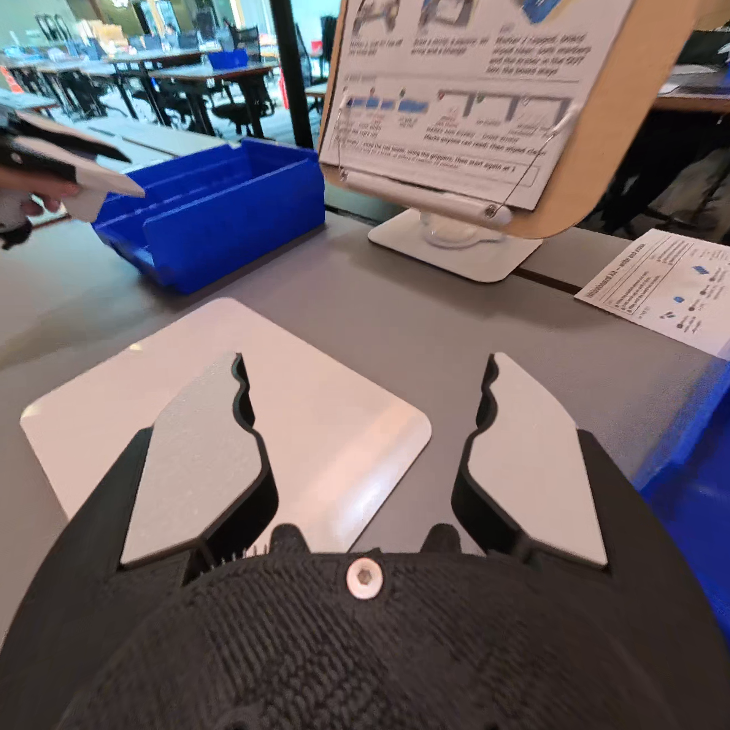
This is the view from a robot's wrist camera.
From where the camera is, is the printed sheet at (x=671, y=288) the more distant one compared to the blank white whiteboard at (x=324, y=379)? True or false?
true
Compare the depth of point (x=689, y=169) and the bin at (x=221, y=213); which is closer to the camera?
Closer: the bin at (x=221, y=213)
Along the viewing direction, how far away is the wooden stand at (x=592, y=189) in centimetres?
Estimated at 25.7 cm.
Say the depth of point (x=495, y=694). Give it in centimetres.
3.9 cm.
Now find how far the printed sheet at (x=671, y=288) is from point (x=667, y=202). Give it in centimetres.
I get 268.1 cm.
